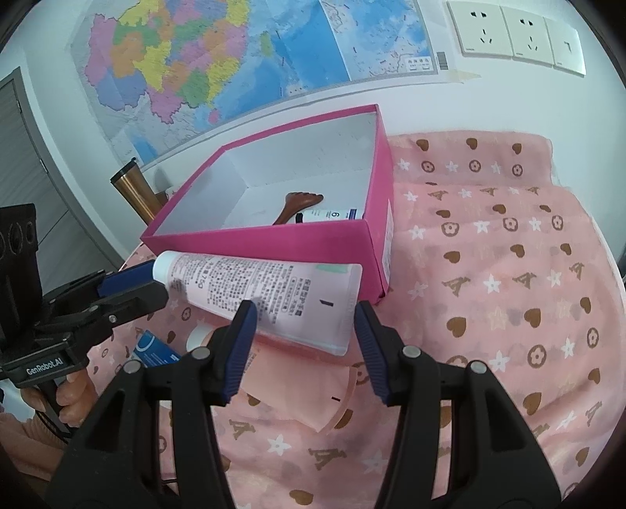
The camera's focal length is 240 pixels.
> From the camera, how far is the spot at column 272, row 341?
around 22.2 cm
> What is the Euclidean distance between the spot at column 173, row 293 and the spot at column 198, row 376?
around 10.7 cm
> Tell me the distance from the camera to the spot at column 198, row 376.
around 6.3 cm
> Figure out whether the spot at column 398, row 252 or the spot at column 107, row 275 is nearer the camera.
the spot at column 107, row 275
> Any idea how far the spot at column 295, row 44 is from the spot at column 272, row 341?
around 39.7 cm
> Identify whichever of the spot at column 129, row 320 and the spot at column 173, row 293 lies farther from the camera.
the spot at column 173, row 293
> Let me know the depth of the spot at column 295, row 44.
around 26.8 cm
